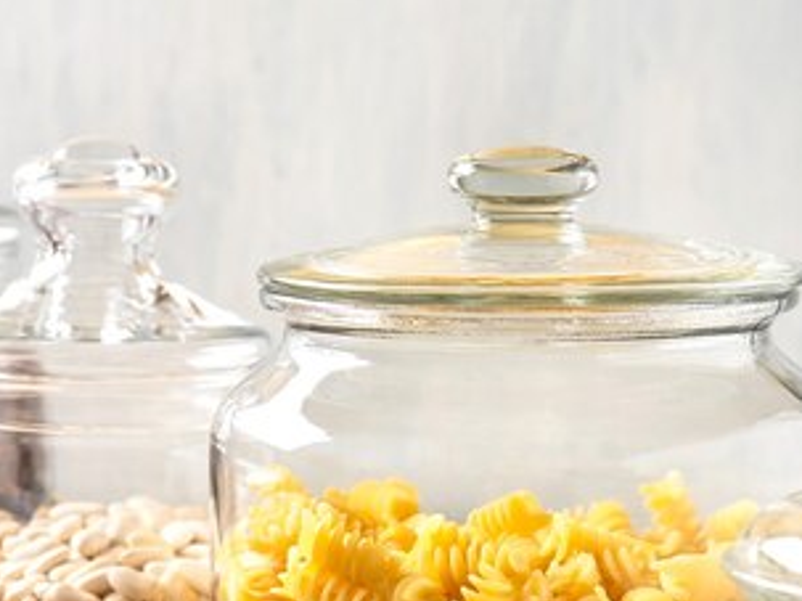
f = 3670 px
[request] Tell me how far into the scene the glass jar at [75, 522] sits, measured from the camera.
[reply] 110.4 centimetres
[request] Give the true size of the glass lid knob at [93, 186] along its longest axis.
[reply] 4.9 centimetres
